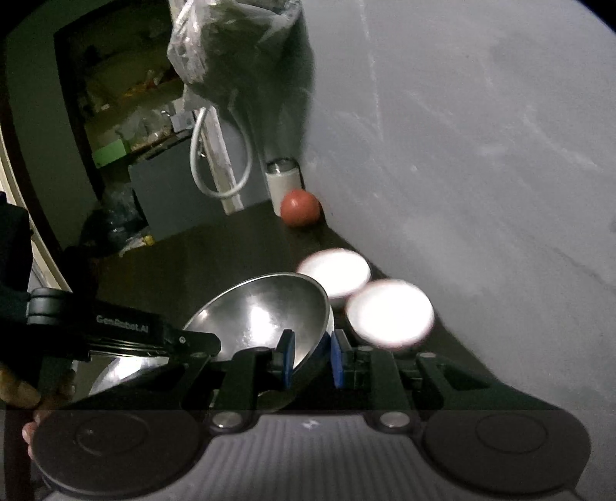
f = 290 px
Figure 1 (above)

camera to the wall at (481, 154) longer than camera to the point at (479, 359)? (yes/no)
no

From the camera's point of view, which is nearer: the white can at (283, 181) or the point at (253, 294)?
the point at (253, 294)

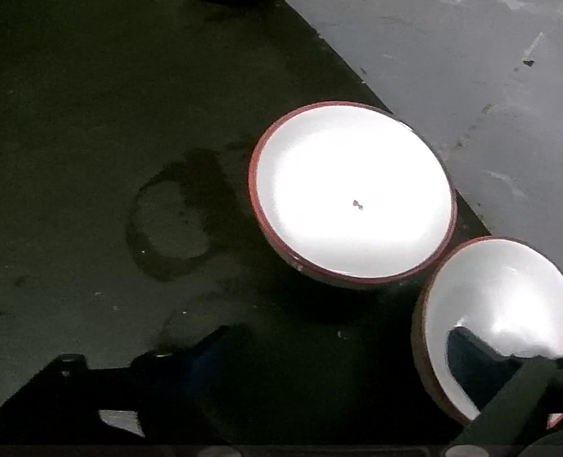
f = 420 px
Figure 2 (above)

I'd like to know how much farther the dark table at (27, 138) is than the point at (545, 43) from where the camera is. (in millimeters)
66 mm

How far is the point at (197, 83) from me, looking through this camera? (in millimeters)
238 mm

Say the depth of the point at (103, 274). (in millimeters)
182 mm

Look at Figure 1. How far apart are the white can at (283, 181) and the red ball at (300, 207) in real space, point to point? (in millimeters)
83 mm

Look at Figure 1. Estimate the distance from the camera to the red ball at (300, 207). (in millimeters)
492 mm

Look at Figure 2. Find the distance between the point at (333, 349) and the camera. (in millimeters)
180 mm

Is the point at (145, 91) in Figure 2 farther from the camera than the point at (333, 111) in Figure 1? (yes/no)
no

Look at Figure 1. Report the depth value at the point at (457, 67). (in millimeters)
154 mm

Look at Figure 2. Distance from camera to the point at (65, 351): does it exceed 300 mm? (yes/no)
no

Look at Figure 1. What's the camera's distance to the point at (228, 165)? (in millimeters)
819 mm

